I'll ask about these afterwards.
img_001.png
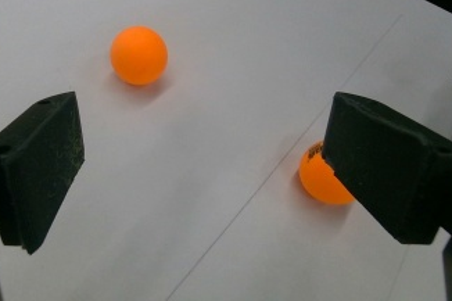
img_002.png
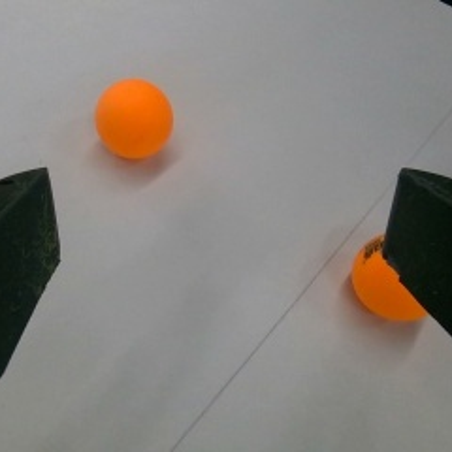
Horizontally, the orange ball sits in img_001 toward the left.
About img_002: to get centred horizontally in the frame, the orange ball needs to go right.
